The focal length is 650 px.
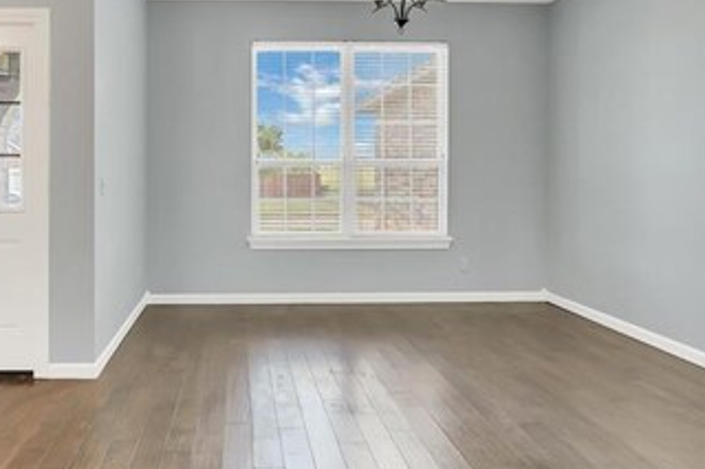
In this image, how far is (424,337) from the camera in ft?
16.8

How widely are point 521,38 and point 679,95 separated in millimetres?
1951

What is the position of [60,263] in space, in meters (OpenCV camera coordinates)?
(-1.76, 0.17, 3.75)

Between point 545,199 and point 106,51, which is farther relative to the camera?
point 545,199

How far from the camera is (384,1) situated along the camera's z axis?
187 inches

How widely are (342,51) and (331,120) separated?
0.66 meters

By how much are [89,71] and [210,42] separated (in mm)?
2352

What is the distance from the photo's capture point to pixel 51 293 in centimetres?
376

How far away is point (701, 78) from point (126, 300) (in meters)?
4.33

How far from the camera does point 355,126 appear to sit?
247 inches

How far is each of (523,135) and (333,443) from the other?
4.30 m

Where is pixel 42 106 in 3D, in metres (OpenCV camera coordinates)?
(-1.86, -0.77, 3.64)

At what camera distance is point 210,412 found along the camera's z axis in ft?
11.2

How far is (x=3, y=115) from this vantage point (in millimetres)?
3663

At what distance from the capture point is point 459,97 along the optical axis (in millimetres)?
6386

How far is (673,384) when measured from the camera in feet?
14.2

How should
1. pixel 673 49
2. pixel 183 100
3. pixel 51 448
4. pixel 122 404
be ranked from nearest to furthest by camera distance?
1. pixel 51 448
2. pixel 122 404
3. pixel 673 49
4. pixel 183 100

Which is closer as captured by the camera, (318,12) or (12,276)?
(12,276)

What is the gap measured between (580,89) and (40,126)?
4572 millimetres

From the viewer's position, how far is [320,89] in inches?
243

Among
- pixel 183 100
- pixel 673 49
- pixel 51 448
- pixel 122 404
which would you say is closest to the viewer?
pixel 51 448

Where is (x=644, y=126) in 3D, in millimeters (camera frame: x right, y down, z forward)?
(2146, -839, 5254)

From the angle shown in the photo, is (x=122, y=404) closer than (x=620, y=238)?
Yes
